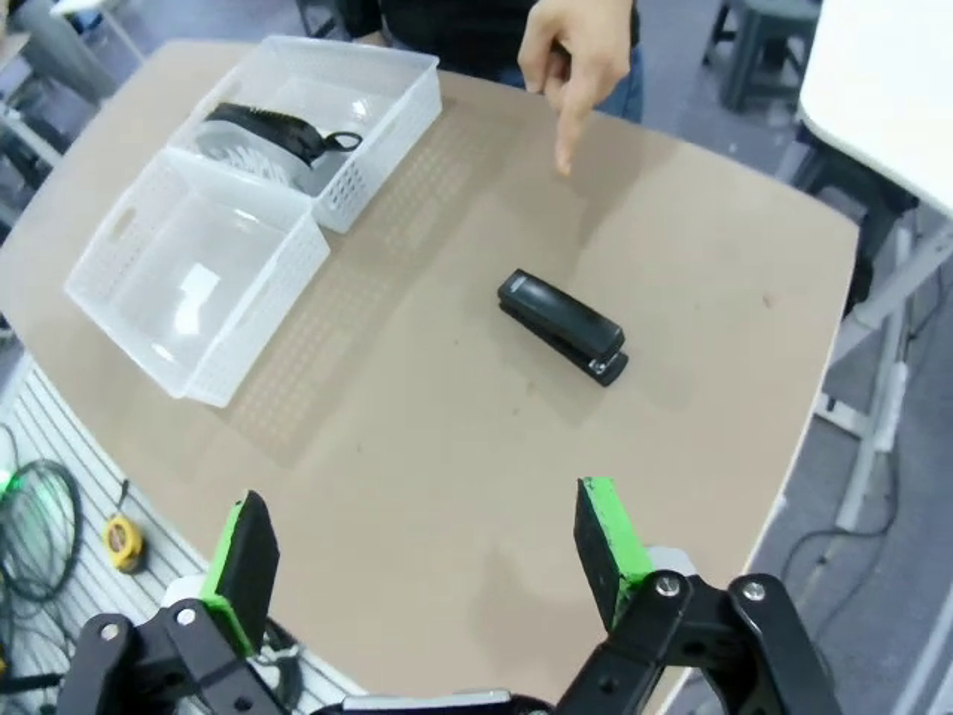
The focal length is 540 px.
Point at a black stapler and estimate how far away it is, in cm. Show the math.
Pixel: (562, 323)
Endpoints: (508, 277), (624, 366)
Apparent size = √((624 - 508)² + (366 - 277)²) = 146 px
Real size ≈ 11.8 cm
Distance from the camera = focal length × real size / apparent size = 540 × 11.8 / 146 = 43.6 cm
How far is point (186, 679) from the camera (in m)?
0.090
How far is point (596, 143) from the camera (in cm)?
51.9
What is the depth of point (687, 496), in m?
0.394
